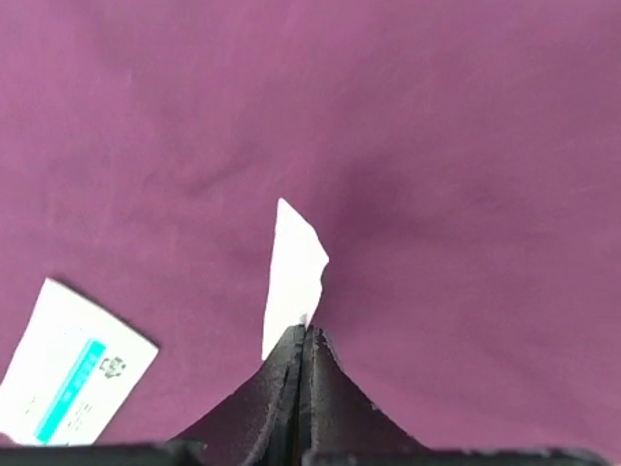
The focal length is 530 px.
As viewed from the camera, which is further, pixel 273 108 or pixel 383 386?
pixel 383 386

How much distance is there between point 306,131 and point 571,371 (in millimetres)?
121

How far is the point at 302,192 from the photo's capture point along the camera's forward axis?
0.170 metres

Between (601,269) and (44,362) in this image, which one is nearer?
(601,269)

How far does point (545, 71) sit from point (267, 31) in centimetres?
7.8

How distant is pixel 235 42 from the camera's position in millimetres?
155

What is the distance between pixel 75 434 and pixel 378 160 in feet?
0.609

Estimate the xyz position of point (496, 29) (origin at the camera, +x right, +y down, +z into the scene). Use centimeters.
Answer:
(4.9, -5.4, 13.9)

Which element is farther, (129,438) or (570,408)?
(129,438)

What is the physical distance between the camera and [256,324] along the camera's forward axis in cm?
19.5

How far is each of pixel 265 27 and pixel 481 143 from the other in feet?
0.230

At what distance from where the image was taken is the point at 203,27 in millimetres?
155

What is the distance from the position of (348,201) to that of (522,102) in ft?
0.192

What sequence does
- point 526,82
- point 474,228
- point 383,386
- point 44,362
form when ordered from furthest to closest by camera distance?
point 44,362 → point 383,386 → point 474,228 → point 526,82

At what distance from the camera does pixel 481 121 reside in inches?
5.87

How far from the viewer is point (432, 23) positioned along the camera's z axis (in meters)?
0.142

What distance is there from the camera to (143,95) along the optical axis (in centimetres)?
16.8

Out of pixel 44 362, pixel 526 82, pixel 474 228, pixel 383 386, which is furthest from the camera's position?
pixel 44 362

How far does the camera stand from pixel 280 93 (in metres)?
0.158

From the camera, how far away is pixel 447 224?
164 millimetres

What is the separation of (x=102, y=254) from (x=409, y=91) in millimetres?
123

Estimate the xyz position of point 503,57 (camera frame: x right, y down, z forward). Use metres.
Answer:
(0.052, -0.047, 0.141)

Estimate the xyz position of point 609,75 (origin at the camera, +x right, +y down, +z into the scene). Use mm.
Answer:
(80, -42, 137)
